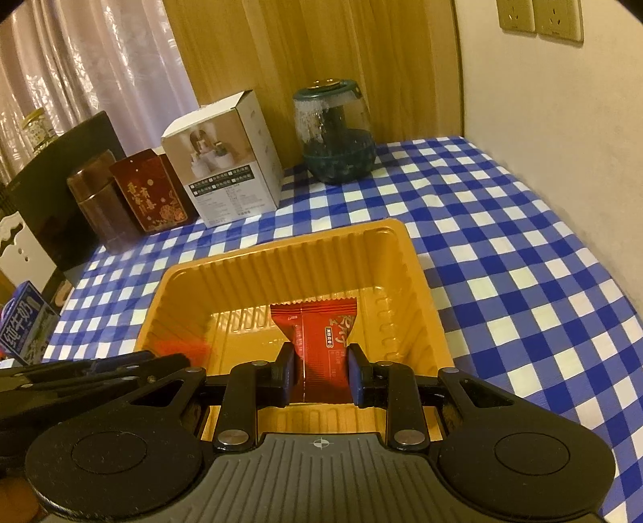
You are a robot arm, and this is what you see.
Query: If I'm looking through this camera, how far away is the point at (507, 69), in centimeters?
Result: It's about 31.3 cm away.
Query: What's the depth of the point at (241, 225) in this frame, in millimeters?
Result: 464 mm from the camera.
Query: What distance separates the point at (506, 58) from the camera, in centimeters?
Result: Somewhere near 30.2 cm.
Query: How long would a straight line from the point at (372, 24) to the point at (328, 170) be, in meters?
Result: Just about 0.291 m.
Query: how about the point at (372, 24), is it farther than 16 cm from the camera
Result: yes
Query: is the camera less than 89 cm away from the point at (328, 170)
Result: yes
